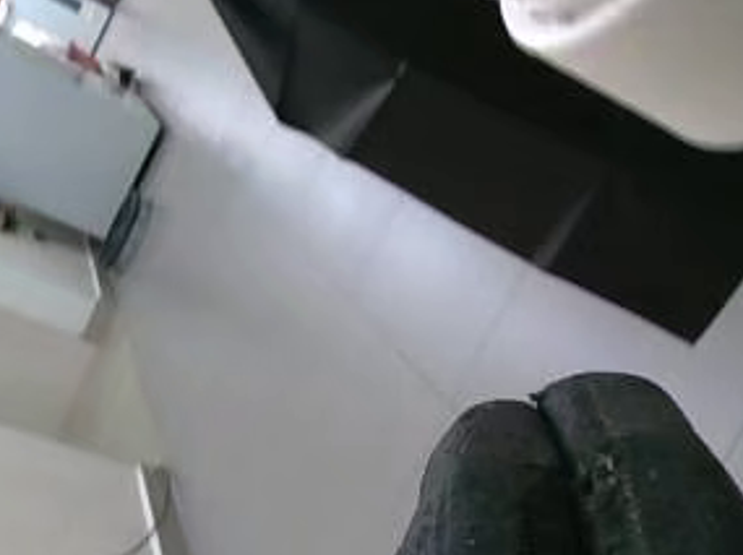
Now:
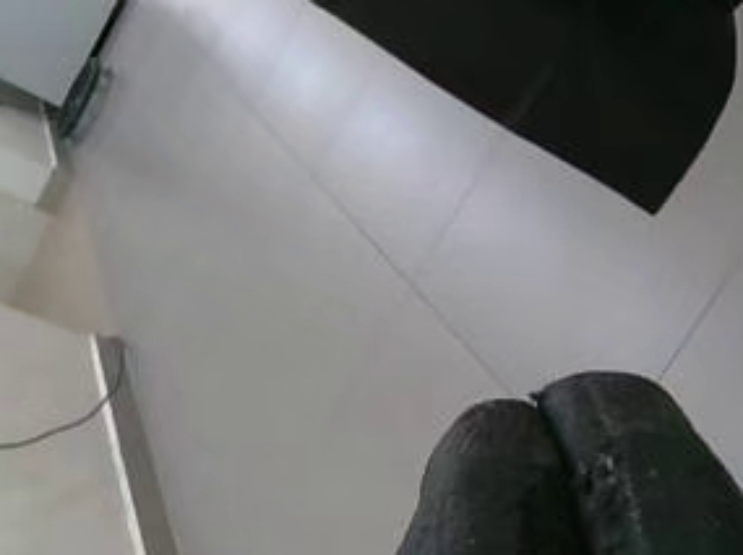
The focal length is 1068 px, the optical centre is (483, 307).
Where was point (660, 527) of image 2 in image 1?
on the gripper
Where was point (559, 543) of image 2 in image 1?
on the gripper
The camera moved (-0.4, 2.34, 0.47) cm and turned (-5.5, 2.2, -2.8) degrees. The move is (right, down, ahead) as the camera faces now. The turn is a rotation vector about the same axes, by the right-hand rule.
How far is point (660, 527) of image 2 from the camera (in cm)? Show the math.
Same point in image 1: it moves with the camera, so can't triangulate
Estimated depth ~ 7.0 cm
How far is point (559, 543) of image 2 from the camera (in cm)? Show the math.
Same point in image 1: it moves with the camera, so can't triangulate
Estimated depth ~ 7.0 cm
